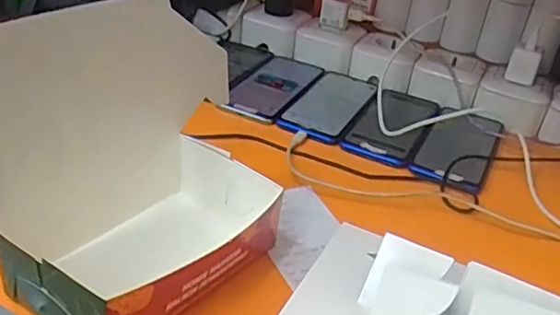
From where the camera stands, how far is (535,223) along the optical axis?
557mm

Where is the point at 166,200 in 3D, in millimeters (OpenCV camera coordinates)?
(-99, 37, 516)

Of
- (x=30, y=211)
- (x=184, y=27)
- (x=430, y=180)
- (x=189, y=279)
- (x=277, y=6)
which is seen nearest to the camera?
(x=189, y=279)

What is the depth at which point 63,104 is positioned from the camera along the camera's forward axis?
41.9 centimetres

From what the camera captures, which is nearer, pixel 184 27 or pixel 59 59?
pixel 59 59

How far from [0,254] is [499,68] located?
1.998ft

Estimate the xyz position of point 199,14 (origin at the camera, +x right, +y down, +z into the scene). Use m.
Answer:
(-0.115, -0.205, 0.851)

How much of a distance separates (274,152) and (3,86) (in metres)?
0.290

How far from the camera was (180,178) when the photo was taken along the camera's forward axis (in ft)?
1.719

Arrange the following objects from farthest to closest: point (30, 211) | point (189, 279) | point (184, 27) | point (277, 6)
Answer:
point (277, 6) → point (184, 27) → point (30, 211) → point (189, 279)

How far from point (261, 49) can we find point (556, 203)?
43.6cm

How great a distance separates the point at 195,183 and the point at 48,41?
17.9 cm

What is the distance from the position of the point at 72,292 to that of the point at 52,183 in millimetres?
106

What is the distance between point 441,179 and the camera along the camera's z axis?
59.6cm

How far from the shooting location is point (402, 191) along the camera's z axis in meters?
0.581

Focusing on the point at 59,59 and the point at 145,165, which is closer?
the point at 59,59

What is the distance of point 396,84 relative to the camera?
759mm

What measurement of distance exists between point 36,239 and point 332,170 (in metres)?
0.289

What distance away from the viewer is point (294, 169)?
1.945 feet

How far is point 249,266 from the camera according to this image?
18.24 inches

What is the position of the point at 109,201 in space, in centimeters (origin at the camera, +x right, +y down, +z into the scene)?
(-13.6, 3.5, 47.4)

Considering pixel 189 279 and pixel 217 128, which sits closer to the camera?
pixel 189 279

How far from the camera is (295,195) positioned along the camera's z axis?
553 mm
